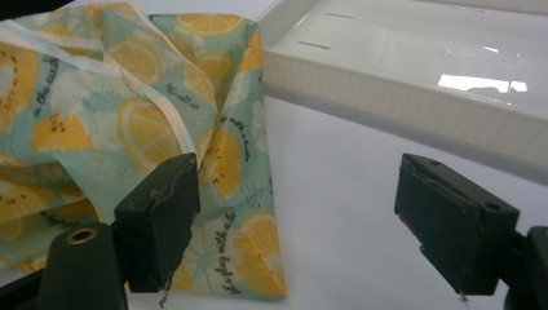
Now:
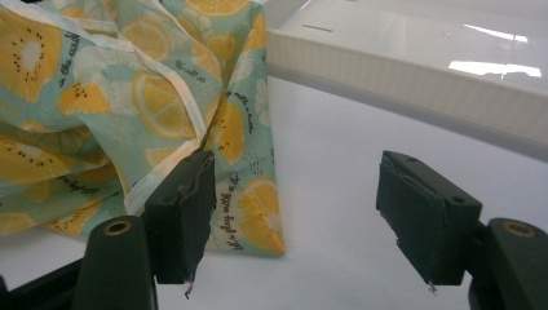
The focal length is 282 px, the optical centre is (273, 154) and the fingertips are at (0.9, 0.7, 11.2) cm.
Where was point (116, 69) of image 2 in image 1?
[100, 97]
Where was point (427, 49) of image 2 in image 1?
[427, 68]
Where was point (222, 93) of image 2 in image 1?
[217, 120]
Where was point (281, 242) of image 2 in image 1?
[282, 284]
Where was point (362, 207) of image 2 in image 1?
[373, 235]
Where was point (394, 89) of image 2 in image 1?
[397, 111]
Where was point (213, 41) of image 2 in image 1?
[207, 61]
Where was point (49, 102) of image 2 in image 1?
[22, 135]
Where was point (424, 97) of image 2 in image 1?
[429, 120]
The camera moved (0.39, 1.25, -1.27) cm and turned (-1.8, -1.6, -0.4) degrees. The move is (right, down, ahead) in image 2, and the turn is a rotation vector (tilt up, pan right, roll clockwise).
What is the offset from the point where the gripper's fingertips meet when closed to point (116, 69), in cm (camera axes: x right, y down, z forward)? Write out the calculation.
Same point in image 1: (100, 97)
Lens distortion: small
Without the rotation = (100, 97) rotated by (1.8, 1.6, 0.4) degrees = (110, 88)
Disparity in y = 88 - 69 = 19 px
Pixels from centre = 88 - 154 = -66 px
Depth = (focal length · move down - pixels from centre · move ahead) / disparity = (282 · 1.25 - (-66) · (-1.27)) / 19 = (352.5 - 83.82) / 19 = 268.68 / 19 = 14.1 cm
Right of the camera = (x - centre x) · depth / focal length = (116 - 273) · 14.1 / 282 = -7.8 cm
Down from the camera = (y - centre y) · depth / focal length = (69 - 154) · 14.1 / 282 = -4.2 cm
Offset = (right, down, depth) - fingertips = (-7.8, -4.2, 14.1) - (0.9, 0.7, 11.2) = (-8.7, -4.9, 2.9) cm
Between the fingers? no
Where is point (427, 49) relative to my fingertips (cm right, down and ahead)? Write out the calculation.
Same point in image 1: (427, 68)
Lens distortion: small
Without the rotation = (427, 68) rotated by (1.8, 1.6, 0.4) degrees = (440, 58)
Disparity in x = 440 - 427 = 13 px
Pixels from centre = 440 - 273 = 167 px
Depth = (focal length · move right - pixels from centre · move ahead) / disparity = (282 · 0.39 - 167 · (-1.27)) / 13 = (109.98 - (-212.09)) / 13 = 322.07 / 13 = 24.8 cm
Right of the camera ≈ 13.7 cm
Down from the camera ≈ -9.3 cm
Offset = (right, down, depth) - fingertips = (13.7, -9.3, 24.8) - (0.9, 0.7, 11.2) = (12.8, -10.0, 13.6) cm
Between the fingers? no
